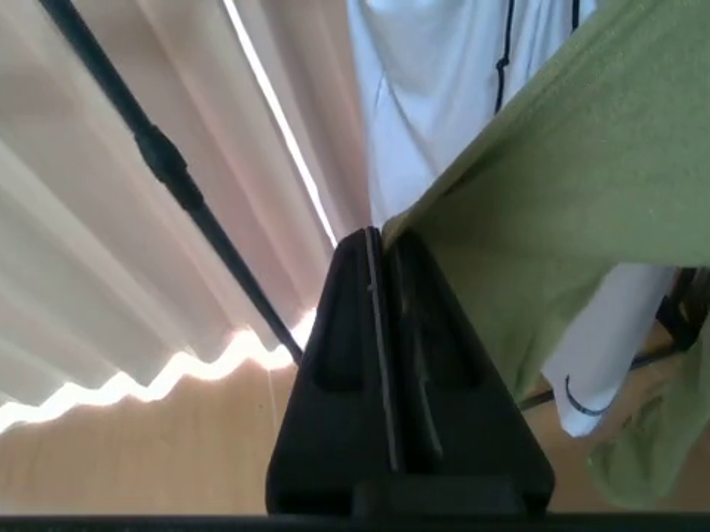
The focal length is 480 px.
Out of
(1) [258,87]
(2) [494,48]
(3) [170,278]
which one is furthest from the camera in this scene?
(3) [170,278]

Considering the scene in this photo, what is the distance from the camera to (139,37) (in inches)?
24.76

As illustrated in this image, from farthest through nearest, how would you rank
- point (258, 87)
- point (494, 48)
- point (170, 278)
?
point (170, 278) → point (258, 87) → point (494, 48)

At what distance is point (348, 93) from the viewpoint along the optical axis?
0.79m

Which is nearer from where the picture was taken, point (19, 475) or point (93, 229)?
point (93, 229)

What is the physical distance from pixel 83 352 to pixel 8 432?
0.49 m

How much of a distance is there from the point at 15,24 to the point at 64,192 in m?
0.27

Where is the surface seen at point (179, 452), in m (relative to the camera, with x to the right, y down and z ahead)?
(-0.441, 0.470, 1.193)

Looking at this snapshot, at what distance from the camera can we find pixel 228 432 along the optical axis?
119.1cm

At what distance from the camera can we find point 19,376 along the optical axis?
3.729 ft

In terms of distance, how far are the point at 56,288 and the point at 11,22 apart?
52.9cm

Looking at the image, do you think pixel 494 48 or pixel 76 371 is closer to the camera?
pixel 494 48

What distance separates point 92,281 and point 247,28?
0.60 m

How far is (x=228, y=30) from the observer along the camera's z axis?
0.64 m

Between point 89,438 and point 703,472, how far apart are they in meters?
1.41

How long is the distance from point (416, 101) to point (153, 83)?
15.08 inches

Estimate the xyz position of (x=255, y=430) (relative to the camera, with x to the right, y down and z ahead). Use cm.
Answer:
(-24.7, 40.6, 117.7)

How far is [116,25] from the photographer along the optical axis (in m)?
0.61

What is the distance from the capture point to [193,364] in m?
1.28

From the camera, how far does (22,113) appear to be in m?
0.64

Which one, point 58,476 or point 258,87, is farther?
point 58,476

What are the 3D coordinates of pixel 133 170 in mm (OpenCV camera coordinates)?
(-362, -156, 777)

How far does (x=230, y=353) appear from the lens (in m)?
1.27
